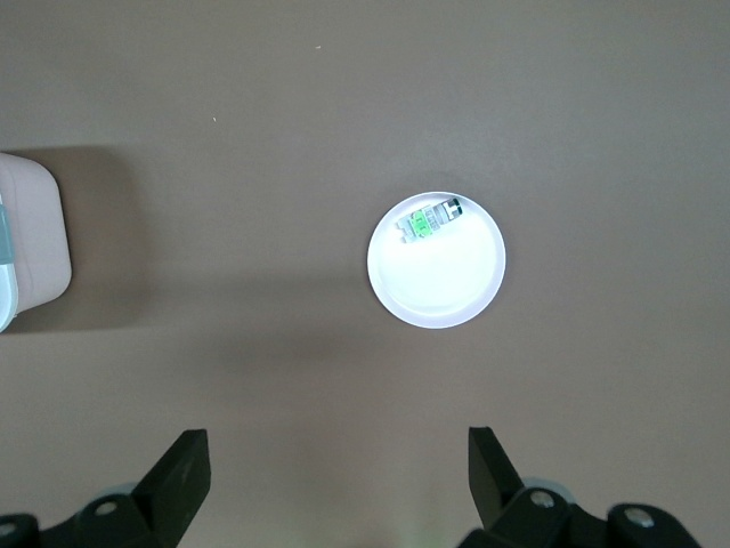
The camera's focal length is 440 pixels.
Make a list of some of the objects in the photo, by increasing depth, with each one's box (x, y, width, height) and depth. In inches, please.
white plastic container: [0, 153, 72, 179], 21.3 in
white round plate: [367, 192, 138, 137], 24.0 in

